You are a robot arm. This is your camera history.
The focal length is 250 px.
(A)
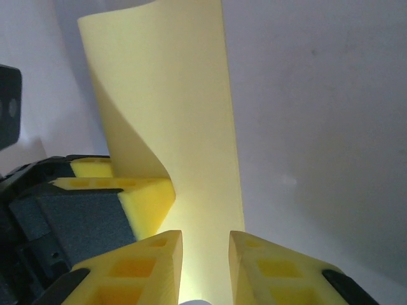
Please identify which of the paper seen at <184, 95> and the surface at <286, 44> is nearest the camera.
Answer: When the paper seen at <184, 95> and the surface at <286, 44> are compared by distance to the camera, the closer is the surface at <286, 44>.
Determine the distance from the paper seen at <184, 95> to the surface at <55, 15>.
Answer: The straight-line distance between the paper seen at <184, 95> and the surface at <55, 15> is 7.1 inches.
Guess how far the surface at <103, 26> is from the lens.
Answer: The surface at <103, 26> appears at a camera distance of 5.5 inches.
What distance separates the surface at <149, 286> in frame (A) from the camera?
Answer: The z-distance from the camera to the surface at <149, 286> in frame (A) is 2.2 inches.
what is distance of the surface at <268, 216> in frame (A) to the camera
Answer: The camera depth at the surface at <268, 216> in frame (A) is 4.3 inches.
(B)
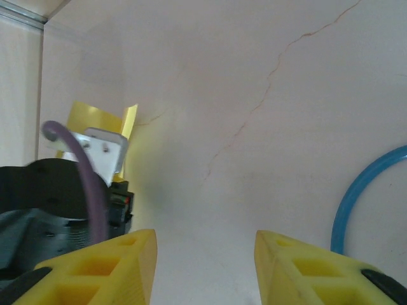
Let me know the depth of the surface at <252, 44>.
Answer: The z-distance from the camera to the surface at <252, 44> is 9.8 inches.
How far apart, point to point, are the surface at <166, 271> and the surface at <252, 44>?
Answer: The distance separating the surface at <166, 271> and the surface at <252, 44> is roughly 11.2 inches.
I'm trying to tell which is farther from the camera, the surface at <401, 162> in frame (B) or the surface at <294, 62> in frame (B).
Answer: When the surface at <401, 162> in frame (B) and the surface at <294, 62> in frame (B) are compared by camera distance, the farther is the surface at <294, 62> in frame (B).
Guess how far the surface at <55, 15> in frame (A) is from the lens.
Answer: The surface at <55, 15> in frame (A) is at a depth of 8.7 inches.
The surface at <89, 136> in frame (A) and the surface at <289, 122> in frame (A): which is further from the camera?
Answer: Between the surface at <89, 136> in frame (A) and the surface at <289, 122> in frame (A), the more distant from the lens is the surface at <89, 136> in frame (A).
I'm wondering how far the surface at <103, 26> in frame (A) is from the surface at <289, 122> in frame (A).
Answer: The distance from the surface at <289, 122> in frame (A) to the surface at <103, 26> in frame (A) is 4.6 inches.
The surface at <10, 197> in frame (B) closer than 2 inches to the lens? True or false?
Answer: false
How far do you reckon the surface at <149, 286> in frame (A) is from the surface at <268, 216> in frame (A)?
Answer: The surface at <268, 216> in frame (A) lies at a distance from the surface at <149, 286> in frame (A) of about 2.6 inches.
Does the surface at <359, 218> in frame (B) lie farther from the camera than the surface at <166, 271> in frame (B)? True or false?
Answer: false
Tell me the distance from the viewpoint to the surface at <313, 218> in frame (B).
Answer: The camera depth at the surface at <313, 218> in frame (B) is 8.1 inches.
